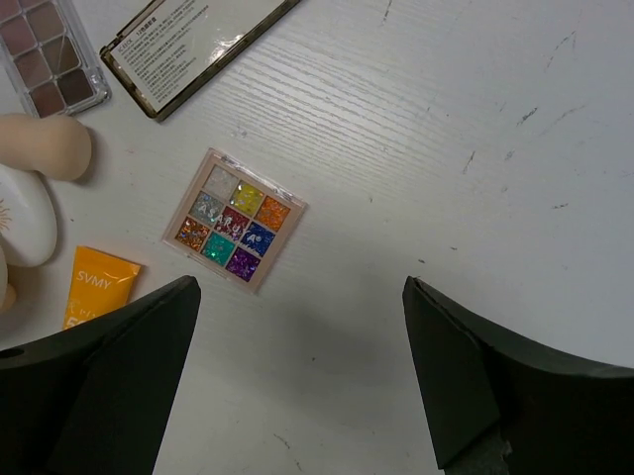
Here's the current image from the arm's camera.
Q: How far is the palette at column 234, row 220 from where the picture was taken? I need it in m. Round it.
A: 0.25 metres
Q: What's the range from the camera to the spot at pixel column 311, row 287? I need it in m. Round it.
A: 0.26 metres
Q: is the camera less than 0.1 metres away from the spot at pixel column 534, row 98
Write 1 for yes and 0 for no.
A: 0
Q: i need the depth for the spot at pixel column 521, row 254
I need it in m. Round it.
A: 0.25 metres
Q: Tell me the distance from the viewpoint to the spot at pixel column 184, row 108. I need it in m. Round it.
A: 0.25 metres
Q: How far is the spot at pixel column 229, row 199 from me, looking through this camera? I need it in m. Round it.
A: 0.25 metres
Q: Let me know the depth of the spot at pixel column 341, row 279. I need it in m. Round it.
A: 0.26 metres
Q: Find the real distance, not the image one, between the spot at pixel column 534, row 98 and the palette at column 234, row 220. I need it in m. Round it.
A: 0.20 metres
